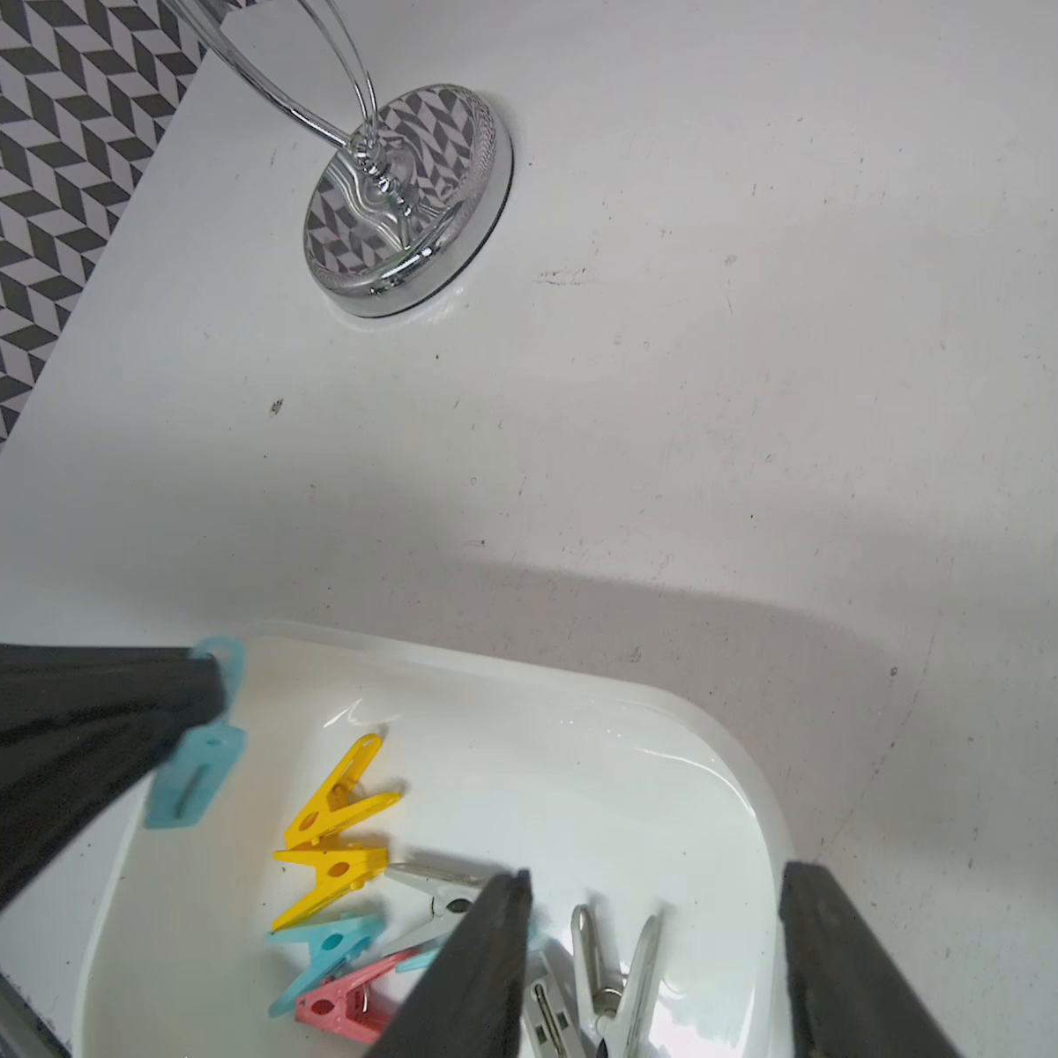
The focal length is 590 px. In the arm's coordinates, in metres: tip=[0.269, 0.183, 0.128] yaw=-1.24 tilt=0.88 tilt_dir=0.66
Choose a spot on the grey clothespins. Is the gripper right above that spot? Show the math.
Grey clothespins: pixel (644, 981)
Where the gripper would land: (744, 831)
Error right in the picture ≈ -0.035 m
Error up in the picture ≈ -0.044 m
Picture right, in the arm's axes = (cos(yaw), sin(yaw)) = (cos(-1.24), sin(-1.24)) = (0.325, -0.946)
Picture up, in the arm's axes = (-sin(yaw), cos(yaw)) = (0.946, 0.325)
Move = error right · picture right + error up · picture up = -0.035 · (0.325, -0.946) + (-0.044) · (0.946, 0.325) = (-0.053, 0.019) m
New position = tip + move = (0.269, 0.183) + (-0.053, 0.019) = (0.216, 0.202) m
Distance to move = √((-0.053)² + 0.019²) = 0.056 m
Lined up (within 0.02 m)? 0.056 ≥ 0.02, so no
